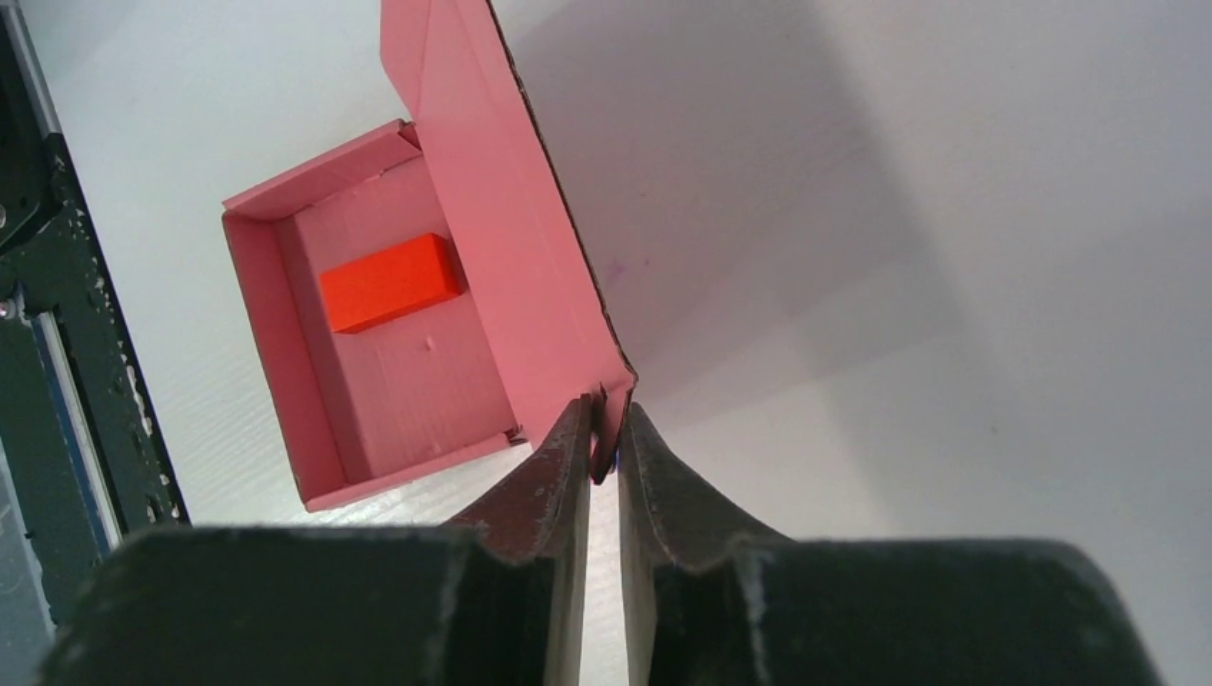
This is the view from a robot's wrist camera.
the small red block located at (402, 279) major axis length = 5.2 cm.
